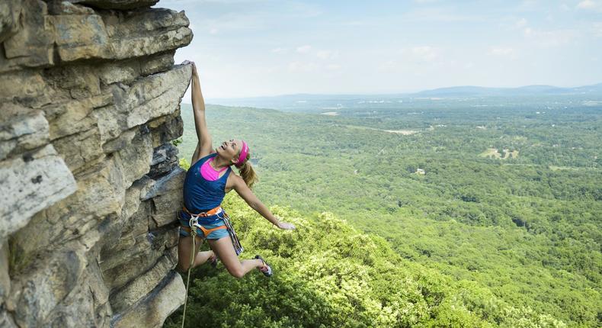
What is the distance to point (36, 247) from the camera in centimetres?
390

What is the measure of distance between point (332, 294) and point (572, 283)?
5047 centimetres

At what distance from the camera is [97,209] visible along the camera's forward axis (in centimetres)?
456

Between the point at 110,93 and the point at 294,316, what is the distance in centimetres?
827

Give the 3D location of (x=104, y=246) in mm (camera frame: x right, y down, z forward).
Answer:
(-2696, 1136, 5406)

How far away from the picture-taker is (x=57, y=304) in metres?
4.05

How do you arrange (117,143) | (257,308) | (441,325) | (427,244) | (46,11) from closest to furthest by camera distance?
(46,11) → (117,143) → (257,308) → (441,325) → (427,244)

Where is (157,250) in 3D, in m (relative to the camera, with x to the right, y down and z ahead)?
(-2.34, 1.41, 6.42)

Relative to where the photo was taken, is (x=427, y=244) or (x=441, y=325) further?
(x=427, y=244)

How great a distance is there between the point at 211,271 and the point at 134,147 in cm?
845

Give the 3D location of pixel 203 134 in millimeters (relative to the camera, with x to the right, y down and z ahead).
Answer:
(-1528, -458, 6141)

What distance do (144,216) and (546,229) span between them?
86176mm

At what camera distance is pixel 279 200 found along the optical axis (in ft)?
258

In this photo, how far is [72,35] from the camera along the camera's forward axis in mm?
4168

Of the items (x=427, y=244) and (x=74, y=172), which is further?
(x=427, y=244)

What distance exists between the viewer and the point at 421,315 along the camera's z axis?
44.9ft

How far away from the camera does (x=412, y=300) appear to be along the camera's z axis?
14812 mm

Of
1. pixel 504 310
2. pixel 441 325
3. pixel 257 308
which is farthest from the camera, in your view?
pixel 504 310

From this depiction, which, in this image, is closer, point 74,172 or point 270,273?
point 74,172

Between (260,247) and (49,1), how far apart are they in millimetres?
13572

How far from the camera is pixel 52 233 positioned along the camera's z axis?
4086mm

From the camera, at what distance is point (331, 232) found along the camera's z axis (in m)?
20.2

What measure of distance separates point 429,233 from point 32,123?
65.1 metres
